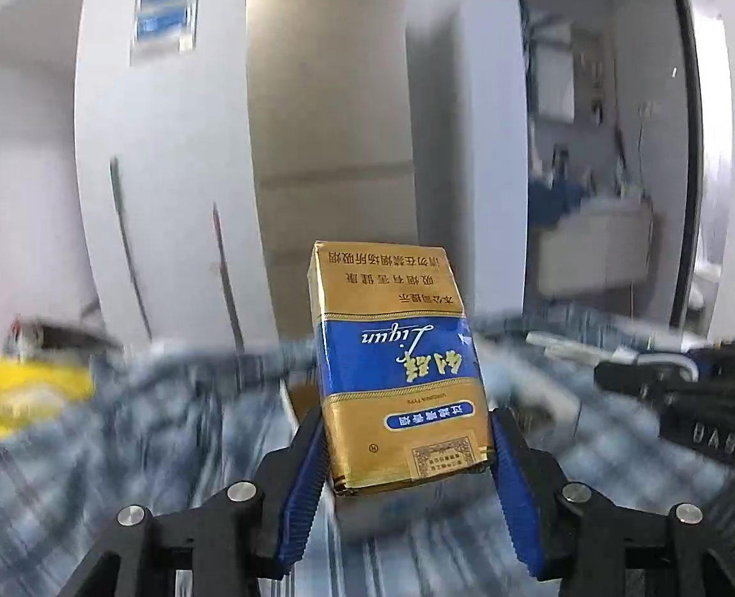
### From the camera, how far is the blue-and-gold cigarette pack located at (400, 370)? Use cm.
11.4

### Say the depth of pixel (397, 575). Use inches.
8.7

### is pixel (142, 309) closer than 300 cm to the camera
yes

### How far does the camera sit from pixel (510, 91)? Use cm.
129.6

